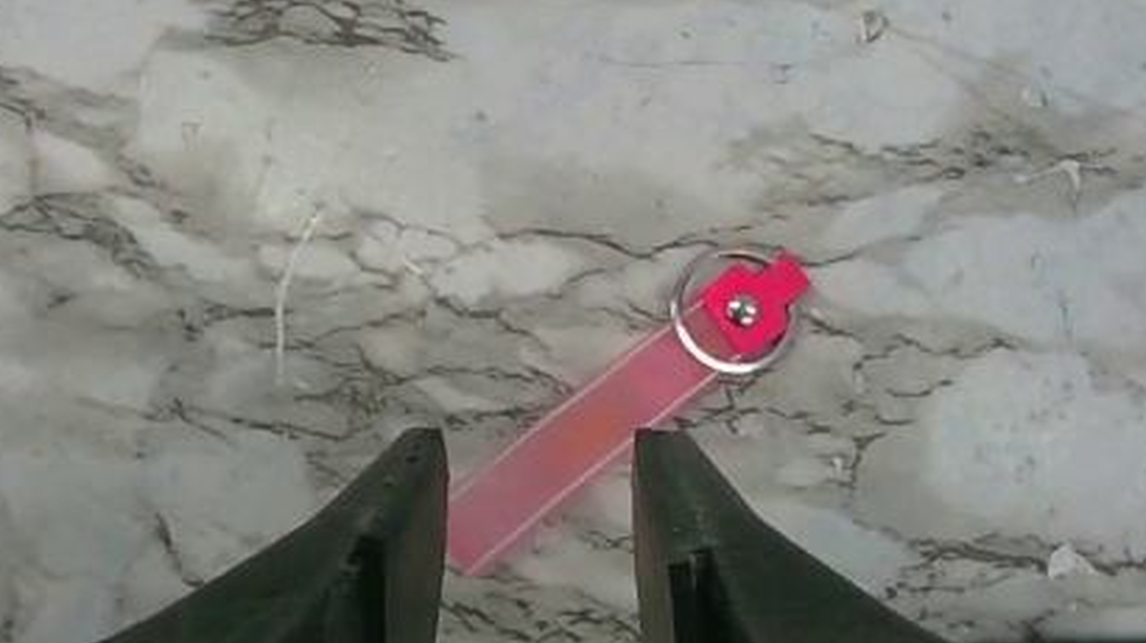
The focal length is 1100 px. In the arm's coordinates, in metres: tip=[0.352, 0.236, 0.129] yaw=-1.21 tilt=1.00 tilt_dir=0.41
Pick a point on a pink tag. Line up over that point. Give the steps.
Pink tag: at (655, 378)
Going straight down, the gripper lands at: (595, 447)
Gap right in the image ≈ 0.015 m
Gap up in the image ≈ 0.016 m
Image right, in the arm's axes = (cos(yaw), sin(yaw)) = (cos(-1.21), sin(-1.21)) = (0.353, -0.936)
Image up, in the arm's axes = (-sin(yaw), cos(yaw)) = (0.936, 0.353)
Move = gap right × image right + gap up × image up = 0.015 × (0.353, -0.936) + 0.016 × (0.936, 0.353) = (0.020, -0.008) m
Goal = tip + move = (0.352, 0.236) + (0.020, -0.008) = (0.372, 0.228) m
Length of the move = √(0.020² + (-0.008)²) = 0.022 m
Lined up to begin with (within 0.02 m)? 0.022 ≥ 0.02, so no
